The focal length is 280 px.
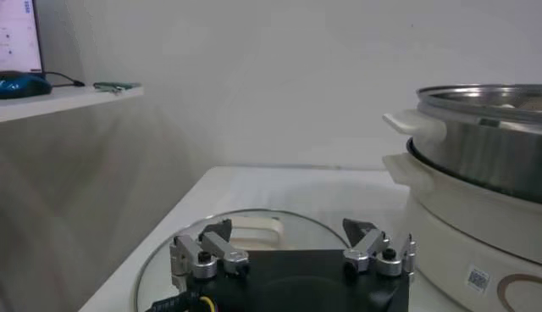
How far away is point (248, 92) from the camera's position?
2.200 ft

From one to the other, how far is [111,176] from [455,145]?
0.842 meters

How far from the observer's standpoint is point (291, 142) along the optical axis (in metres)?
0.697

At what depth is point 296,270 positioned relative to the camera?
15.1 cm

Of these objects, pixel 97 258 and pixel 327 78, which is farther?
pixel 97 258

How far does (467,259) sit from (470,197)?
6.5 centimetres

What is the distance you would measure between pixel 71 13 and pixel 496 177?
2.880 feet

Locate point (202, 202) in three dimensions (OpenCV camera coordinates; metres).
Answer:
(-0.139, 0.085, 0.546)

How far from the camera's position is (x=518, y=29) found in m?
0.553

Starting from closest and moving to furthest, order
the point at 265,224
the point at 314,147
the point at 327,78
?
the point at 265,224 < the point at 327,78 < the point at 314,147

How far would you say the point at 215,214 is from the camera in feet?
1.650

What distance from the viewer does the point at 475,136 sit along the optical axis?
0.248 m

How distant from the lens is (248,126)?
2.291ft

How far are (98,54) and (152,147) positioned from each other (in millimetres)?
260

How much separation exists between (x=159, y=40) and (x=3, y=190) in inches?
28.53

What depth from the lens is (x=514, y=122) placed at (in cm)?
22.3

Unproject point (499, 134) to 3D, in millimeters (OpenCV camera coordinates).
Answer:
(190, -20, 231)

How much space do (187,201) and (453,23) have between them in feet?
2.134

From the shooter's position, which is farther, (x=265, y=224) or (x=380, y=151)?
(x=380, y=151)

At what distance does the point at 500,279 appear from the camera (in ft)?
0.835

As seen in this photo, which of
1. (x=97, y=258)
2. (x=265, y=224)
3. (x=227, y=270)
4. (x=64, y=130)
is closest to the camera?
(x=227, y=270)

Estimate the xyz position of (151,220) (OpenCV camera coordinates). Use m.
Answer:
(-0.369, 0.184, 0.835)

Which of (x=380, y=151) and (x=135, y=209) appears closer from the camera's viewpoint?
(x=380, y=151)
